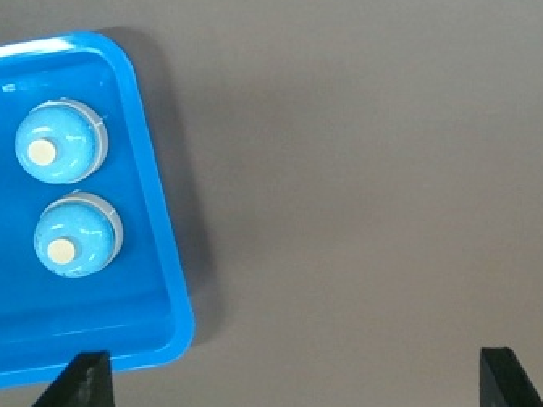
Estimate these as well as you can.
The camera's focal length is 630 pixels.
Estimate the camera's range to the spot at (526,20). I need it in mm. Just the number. 426
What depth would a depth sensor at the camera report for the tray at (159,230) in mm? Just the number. 481
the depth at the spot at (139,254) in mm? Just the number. 524
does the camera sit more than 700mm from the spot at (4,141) No
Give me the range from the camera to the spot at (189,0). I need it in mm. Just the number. 455
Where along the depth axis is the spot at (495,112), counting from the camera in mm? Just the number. 450
